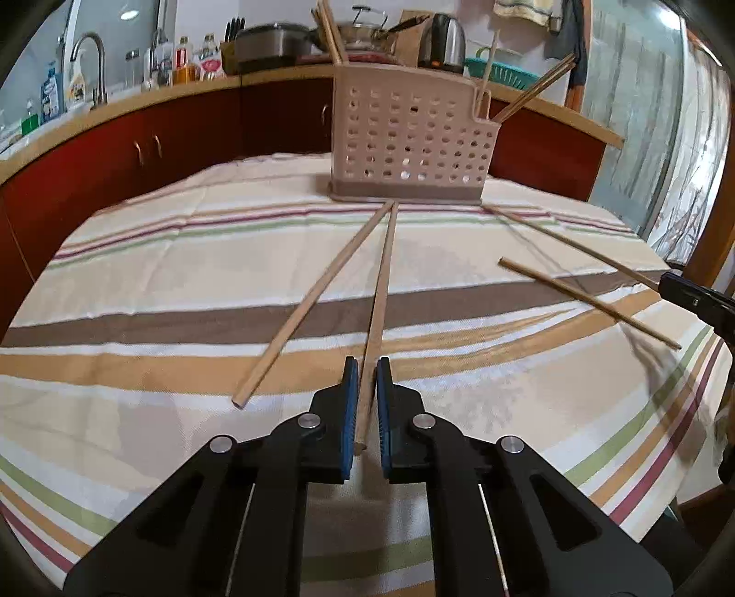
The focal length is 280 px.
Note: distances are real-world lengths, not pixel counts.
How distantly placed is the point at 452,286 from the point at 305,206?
0.165m

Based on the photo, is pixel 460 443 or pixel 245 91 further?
pixel 245 91

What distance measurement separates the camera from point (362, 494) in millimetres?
92

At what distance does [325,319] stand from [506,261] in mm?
159

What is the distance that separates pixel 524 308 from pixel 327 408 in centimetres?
15.8

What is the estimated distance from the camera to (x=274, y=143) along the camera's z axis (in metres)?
0.780

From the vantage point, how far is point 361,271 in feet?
0.643

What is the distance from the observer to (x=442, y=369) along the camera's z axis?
0.141 m

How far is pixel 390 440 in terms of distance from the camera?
74 millimetres

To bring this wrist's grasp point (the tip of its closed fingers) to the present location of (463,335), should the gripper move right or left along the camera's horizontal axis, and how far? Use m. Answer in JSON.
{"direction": "right", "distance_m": 0.057}

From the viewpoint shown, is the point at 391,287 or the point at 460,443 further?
the point at 391,287

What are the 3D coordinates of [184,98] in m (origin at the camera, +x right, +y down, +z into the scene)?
(-0.486, -0.526, 0.492)

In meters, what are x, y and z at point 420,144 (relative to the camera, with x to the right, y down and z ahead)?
(0.053, -0.150, 0.248)

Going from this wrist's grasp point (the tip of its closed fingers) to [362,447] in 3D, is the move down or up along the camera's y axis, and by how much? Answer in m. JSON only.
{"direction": "down", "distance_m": 0.028}

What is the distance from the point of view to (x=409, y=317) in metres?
0.167

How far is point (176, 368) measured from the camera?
4.90 inches

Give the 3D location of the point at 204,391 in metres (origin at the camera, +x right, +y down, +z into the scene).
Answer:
(-0.081, 0.047, 0.118)

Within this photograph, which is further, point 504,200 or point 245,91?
point 245,91

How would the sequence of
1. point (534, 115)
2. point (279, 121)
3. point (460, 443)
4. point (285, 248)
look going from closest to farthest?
point (460, 443)
point (285, 248)
point (534, 115)
point (279, 121)

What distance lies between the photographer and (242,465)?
63mm

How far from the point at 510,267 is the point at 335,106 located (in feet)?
0.707

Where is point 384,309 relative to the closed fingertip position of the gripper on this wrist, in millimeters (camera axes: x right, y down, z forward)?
(10, -27, 37)

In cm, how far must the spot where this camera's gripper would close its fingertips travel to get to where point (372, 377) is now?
0.5

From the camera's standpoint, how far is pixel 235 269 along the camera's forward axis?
188mm

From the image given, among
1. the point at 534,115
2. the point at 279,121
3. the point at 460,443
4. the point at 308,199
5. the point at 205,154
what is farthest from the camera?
the point at 279,121

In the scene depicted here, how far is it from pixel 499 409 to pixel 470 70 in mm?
1054

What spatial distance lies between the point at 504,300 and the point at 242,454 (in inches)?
7.22
